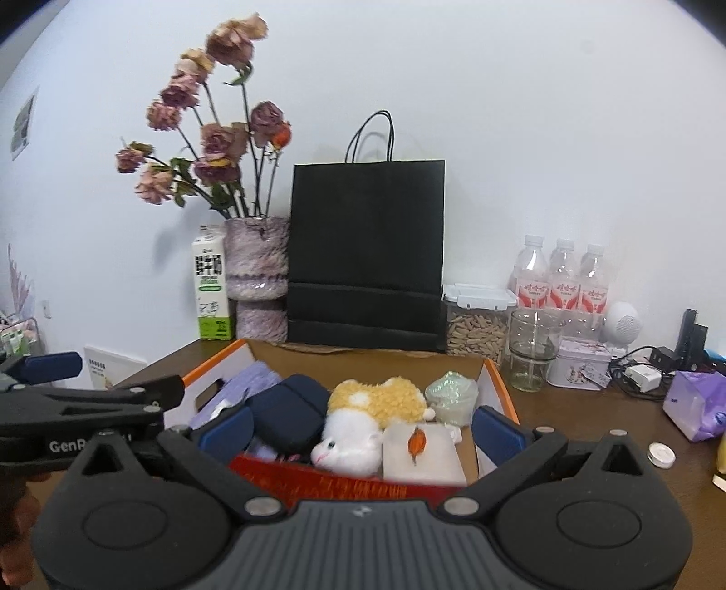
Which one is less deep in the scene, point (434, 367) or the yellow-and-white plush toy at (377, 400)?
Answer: The nearer one is the yellow-and-white plush toy at (377, 400).
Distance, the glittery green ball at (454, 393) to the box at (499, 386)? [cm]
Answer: Straight line: 5.3 cm.
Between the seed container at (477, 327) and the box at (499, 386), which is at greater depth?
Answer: I think the seed container.
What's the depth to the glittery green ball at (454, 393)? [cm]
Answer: Maybe 35.9 cm.
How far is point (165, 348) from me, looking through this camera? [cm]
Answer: The depth is 84.5 cm.
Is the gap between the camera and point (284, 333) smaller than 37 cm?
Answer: no
